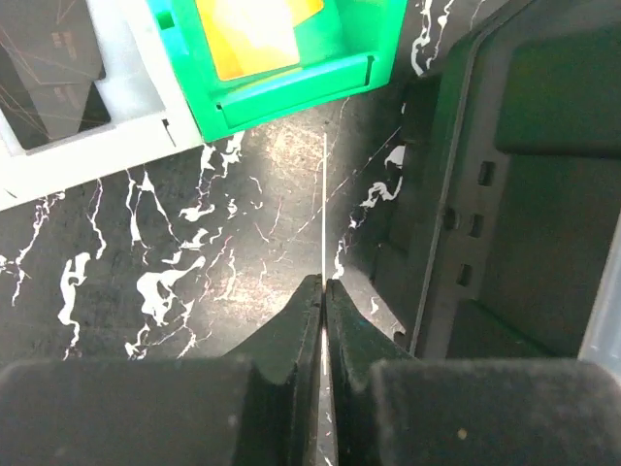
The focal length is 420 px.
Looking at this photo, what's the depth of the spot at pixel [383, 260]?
30.9 cm
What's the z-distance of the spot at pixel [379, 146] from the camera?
30.1 cm
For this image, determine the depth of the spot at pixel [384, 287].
29.6 cm
